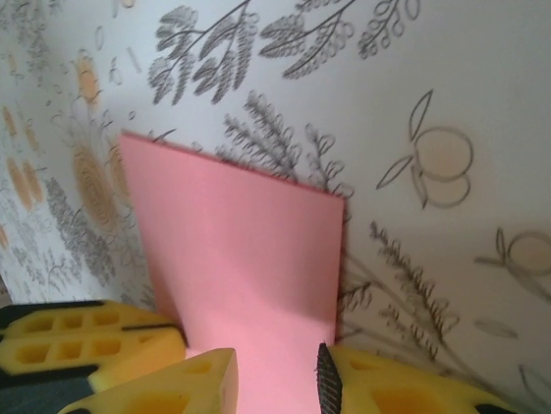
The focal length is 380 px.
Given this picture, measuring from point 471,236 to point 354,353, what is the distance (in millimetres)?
37

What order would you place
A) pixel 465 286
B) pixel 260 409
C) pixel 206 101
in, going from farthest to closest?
1. pixel 260 409
2. pixel 206 101
3. pixel 465 286

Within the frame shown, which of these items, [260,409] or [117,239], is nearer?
[260,409]

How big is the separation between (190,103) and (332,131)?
0.156 feet

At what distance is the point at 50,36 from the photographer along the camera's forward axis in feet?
0.514

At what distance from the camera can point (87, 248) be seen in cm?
21.5

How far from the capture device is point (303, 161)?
3.31 inches

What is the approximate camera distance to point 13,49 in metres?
0.194

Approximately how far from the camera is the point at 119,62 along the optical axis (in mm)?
125

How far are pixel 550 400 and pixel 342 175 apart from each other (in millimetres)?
53

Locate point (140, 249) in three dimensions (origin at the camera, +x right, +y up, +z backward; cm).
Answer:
(-5.7, -1.8, -16.3)

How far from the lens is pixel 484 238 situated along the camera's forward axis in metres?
0.062

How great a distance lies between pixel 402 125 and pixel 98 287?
0.696 feet

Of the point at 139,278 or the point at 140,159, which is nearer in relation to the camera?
the point at 140,159

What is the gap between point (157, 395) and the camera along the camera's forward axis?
6.9 cm

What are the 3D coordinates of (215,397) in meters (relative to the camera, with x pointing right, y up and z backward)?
(-0.010, -0.033, -0.065)

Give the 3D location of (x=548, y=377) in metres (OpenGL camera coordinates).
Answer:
(0.045, -0.028, -0.062)

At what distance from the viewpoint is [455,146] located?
2.40 inches

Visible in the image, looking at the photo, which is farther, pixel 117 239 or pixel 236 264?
pixel 117 239

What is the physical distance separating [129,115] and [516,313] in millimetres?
124

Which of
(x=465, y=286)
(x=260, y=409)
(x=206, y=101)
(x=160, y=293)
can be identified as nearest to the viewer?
(x=465, y=286)

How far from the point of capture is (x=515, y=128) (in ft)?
0.179

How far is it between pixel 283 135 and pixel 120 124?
7.9 centimetres
